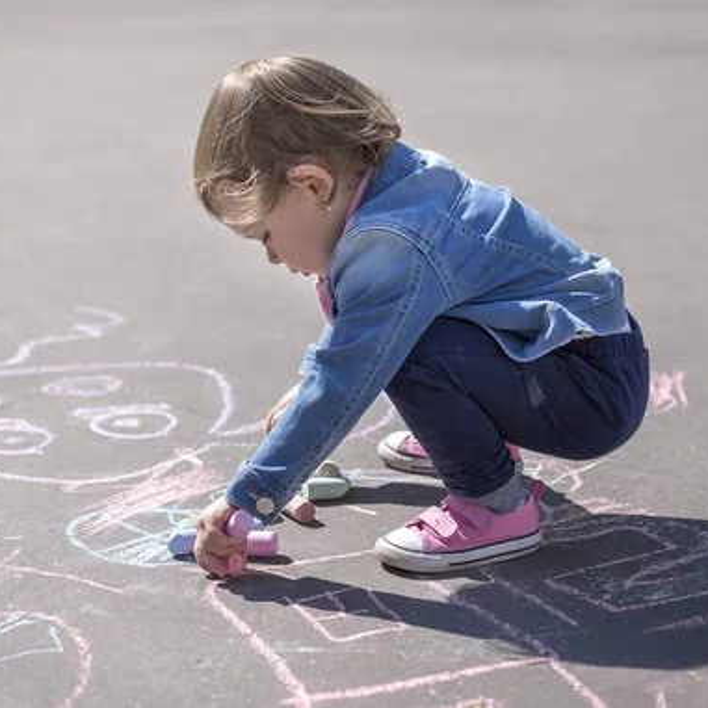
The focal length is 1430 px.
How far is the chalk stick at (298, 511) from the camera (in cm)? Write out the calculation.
Edge pixels: (288, 502), (316, 520)
Physical span ≈ 6.8 cm
Span in pixels = √((316 − 288)² + (520 − 502)²) = 33 px
Depth = focal length × physical span ÷ span in pixels = 1430 × 6.8 ÷ 33 = 294.7 cm
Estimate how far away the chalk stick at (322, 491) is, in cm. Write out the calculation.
Edge pixels: (301, 489), (349, 489)
Physical span ≈ 10.4 cm
Span in pixels = 349 − 301 = 48 px
Depth = focal length × physical span ÷ span in pixels = 1430 × 10.4 ÷ 48 = 309.8 cm
